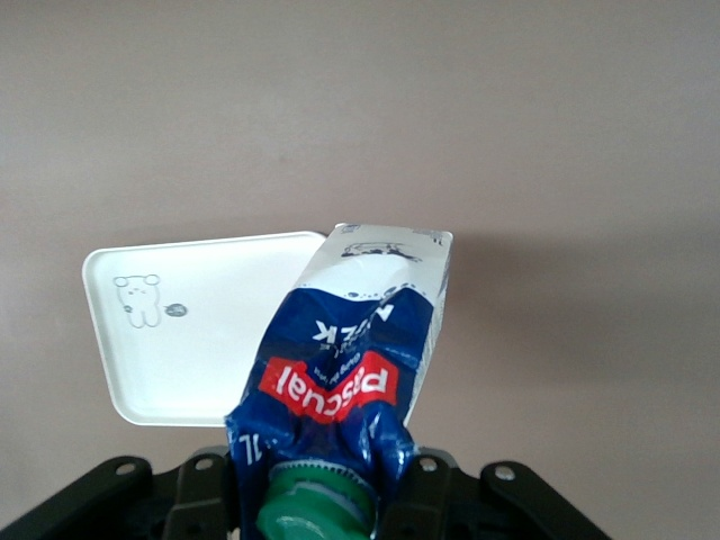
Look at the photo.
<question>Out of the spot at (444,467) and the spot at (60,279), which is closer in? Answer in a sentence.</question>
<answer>Pretty sure it's the spot at (444,467).</answer>
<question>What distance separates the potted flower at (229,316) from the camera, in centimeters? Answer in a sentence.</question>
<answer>I can't tell, because I don't see any potted flower.</answer>
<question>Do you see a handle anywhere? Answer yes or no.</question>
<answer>No</answer>
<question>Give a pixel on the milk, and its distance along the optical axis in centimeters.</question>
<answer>(360,326), 15.7 centimeters</answer>
